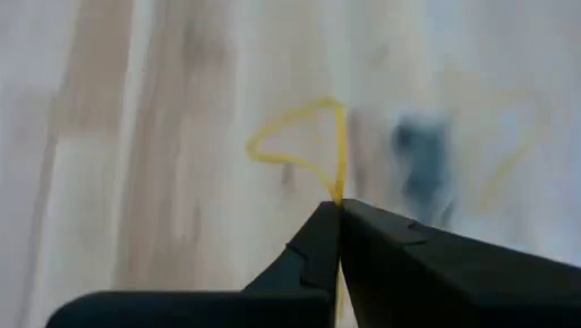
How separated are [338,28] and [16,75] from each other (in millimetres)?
265

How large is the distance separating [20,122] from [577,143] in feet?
1.52

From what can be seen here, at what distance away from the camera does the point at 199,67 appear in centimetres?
30.4

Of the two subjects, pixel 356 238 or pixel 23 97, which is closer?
pixel 356 238

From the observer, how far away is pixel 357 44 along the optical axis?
328 millimetres

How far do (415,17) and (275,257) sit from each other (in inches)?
10.12

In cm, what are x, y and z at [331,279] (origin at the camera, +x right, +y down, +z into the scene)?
(0.7, 1.9, 6.2)

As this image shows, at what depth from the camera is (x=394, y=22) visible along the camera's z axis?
0.34 m

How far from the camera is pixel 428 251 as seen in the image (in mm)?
64

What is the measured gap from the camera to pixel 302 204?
0.28 m

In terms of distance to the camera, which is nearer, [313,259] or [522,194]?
[313,259]

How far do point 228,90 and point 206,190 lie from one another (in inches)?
3.32

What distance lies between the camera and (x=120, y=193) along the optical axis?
26.7 centimetres

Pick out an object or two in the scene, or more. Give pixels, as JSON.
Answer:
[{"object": "yellow rubber band", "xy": [302, 140]}]

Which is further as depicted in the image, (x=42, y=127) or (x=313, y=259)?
(x=42, y=127)

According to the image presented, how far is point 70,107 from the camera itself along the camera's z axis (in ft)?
0.93

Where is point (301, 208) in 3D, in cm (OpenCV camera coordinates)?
(0.9, 3.3, 27.9)

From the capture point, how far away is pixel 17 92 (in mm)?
280
